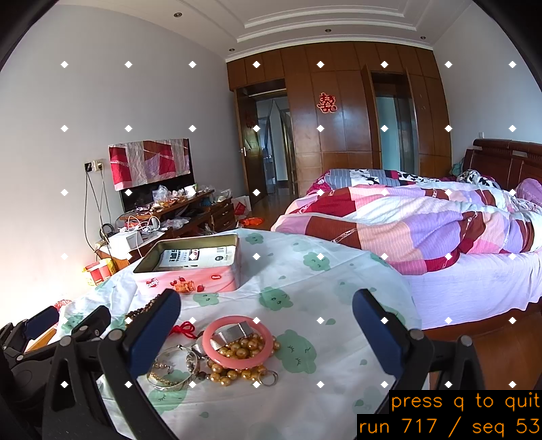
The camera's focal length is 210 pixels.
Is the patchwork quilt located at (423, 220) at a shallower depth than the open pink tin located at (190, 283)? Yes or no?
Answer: No.
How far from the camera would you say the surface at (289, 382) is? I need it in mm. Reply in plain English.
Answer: That's 164 mm.
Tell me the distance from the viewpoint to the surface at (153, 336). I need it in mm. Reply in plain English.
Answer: It's about 73 mm away.
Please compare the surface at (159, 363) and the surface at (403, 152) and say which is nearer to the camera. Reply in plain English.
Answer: Pretty sure it's the surface at (159, 363).
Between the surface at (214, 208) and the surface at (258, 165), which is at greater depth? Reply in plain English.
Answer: I think the surface at (258, 165).
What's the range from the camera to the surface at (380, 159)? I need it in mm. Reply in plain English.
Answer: Its depth is about 2362 mm.
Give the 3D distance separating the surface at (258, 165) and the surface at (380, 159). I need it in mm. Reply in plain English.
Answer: Just about 2227 mm.
